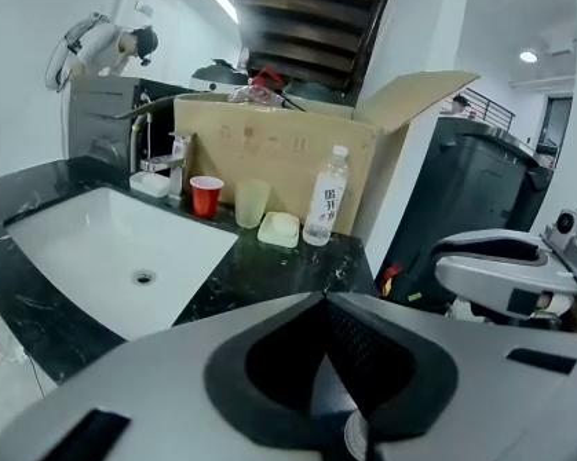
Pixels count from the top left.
Query: How far apart are point column 512, row 105 and point column 245, row 253 in real space, point to point? Tell me briefly.
Result: From point column 512, row 105 to point column 245, row 253 it is 749.8cm.
Query: How far apart are point column 336, row 251 and point column 350, row 121 in real space, point to point? Tell me briefly.
Result: From point column 336, row 251 to point column 350, row 121 it is 29.2cm.
Query: How far apart are point column 223, row 212 and point column 456, row 230 in real space, point to point? Tell me briefly.
Result: From point column 223, row 212 to point column 456, row 230 it is 89.5cm.
